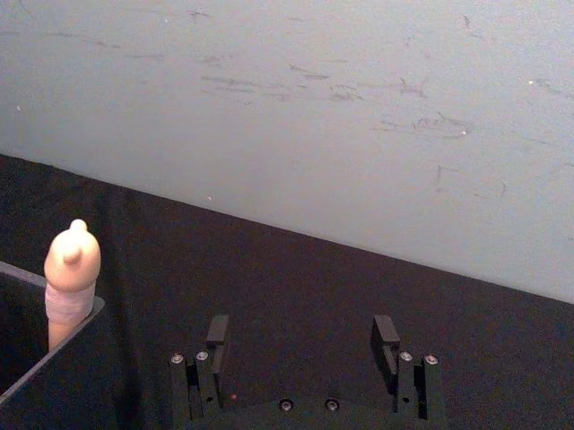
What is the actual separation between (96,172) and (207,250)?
0.23 meters

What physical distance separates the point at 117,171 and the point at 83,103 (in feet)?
0.30

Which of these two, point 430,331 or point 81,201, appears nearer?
point 430,331

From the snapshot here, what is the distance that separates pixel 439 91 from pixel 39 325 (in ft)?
1.12

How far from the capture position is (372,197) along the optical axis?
388 mm

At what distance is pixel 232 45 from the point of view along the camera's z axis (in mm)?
353

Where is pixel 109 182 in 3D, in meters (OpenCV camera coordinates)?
(-0.244, -0.046, 0.490)

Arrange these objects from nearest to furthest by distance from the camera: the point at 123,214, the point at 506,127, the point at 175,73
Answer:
1. the point at 506,127
2. the point at 175,73
3. the point at 123,214

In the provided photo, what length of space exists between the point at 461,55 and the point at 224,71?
0.23 meters

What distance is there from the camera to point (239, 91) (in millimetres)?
374

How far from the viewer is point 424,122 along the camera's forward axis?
0.34m

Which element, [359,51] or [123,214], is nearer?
[359,51]

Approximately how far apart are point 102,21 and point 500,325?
51.5 cm

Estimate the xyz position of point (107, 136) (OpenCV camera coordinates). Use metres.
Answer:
(-0.230, -0.102, 0.453)

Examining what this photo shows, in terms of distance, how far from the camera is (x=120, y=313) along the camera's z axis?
296 mm

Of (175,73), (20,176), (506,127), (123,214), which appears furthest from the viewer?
(20,176)

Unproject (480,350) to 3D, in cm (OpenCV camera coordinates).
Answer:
(17.1, 11.9, 30.6)

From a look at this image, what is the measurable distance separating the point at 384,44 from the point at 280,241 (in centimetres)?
22.5

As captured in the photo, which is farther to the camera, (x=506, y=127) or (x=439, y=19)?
(x=506, y=127)

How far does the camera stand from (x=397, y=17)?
30.2 centimetres

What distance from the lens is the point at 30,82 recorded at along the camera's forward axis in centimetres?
44.8

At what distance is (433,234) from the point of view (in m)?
0.39

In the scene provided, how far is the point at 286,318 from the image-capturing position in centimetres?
31.3
